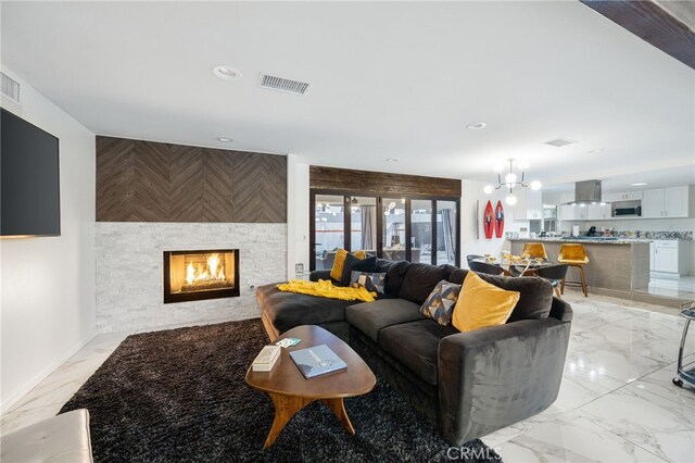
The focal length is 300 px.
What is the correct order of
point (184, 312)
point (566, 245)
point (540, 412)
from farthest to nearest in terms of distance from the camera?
point (566, 245), point (184, 312), point (540, 412)

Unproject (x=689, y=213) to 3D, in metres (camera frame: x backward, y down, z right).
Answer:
(-7.17, -0.43, 8.24)

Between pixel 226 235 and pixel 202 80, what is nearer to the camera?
pixel 202 80

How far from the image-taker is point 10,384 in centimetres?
224

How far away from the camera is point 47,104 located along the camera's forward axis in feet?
8.77

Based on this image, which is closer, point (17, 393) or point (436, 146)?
point (17, 393)

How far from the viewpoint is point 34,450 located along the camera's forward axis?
118cm

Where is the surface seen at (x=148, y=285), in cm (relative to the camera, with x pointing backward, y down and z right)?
(-391, 71, -262)

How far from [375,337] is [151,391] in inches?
72.2

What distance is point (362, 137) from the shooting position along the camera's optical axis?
3826 millimetres

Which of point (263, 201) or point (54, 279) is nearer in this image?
point (54, 279)

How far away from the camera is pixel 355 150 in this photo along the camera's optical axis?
445cm

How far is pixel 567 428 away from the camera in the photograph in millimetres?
1924

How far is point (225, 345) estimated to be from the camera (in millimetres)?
3277

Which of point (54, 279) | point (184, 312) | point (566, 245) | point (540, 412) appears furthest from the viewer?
point (566, 245)

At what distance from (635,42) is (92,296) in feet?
18.2

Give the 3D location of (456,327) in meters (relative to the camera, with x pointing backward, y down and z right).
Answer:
(-2.37, 0.77, 0.87)

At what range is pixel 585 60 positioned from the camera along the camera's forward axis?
6.72ft

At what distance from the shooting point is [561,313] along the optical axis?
2172 millimetres

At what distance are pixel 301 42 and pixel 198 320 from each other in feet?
12.4

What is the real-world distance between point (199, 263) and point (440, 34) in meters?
4.05

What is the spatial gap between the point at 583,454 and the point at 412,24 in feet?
8.71

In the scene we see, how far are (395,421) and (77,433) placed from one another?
67.1 inches
